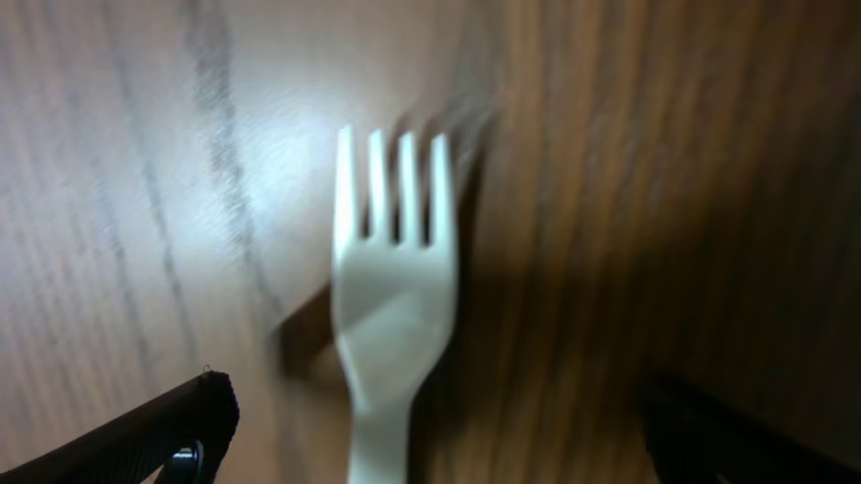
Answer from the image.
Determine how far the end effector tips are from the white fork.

1.1 inches

